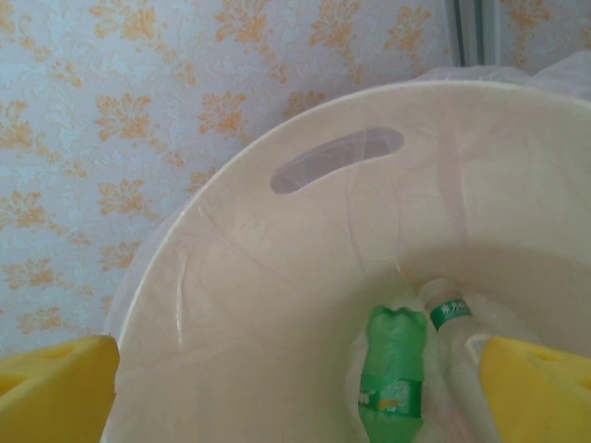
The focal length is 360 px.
Would the green bottle at (393, 365) remain out ahead of the end effector after it moves 100 millimetres forward? Write 1 for yes and 0 for no.
1
Which vertical adjustment, up or down in the camera picture, aims the jaws straight at the green bottle at (393, 365)?
down
Which way must you shift to be aligned with the green bottle at (393, 365): left or right?
right
